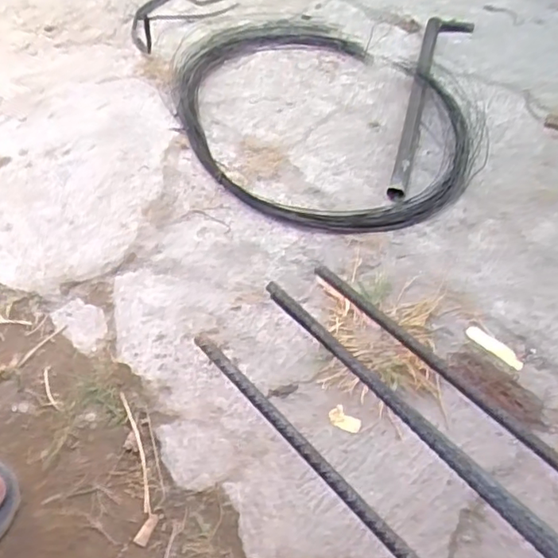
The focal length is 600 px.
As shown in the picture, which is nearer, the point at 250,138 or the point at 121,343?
the point at 121,343

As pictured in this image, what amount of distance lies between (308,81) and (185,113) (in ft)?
0.663

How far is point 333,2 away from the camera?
1.023 meters

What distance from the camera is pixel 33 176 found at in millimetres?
712

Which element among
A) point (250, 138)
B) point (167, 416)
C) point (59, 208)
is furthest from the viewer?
point (250, 138)

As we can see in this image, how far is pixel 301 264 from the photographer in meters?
0.667

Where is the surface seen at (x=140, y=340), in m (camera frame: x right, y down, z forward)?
(-0.136, 0.061, 0.587)

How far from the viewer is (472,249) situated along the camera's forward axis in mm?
683

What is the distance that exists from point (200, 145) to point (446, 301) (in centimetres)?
36.6

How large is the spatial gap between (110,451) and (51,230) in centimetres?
26.7

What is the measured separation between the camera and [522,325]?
0.617m

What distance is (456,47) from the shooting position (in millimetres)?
987

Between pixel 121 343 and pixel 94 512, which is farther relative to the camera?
pixel 121 343

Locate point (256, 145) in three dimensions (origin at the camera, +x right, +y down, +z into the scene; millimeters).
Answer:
(-30, -175, 781)

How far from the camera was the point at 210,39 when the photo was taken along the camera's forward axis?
0.922 meters

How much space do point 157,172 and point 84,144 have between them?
10.5 centimetres

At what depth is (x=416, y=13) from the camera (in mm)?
1014

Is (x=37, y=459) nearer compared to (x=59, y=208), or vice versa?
(x=37, y=459)

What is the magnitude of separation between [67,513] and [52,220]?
0.321m

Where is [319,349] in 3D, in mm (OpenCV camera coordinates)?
(40, 70, 590)

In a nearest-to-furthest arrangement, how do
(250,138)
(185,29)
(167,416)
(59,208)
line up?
(167,416) < (59,208) < (250,138) < (185,29)

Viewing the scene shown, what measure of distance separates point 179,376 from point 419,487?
23.7 cm

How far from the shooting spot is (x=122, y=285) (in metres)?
0.626
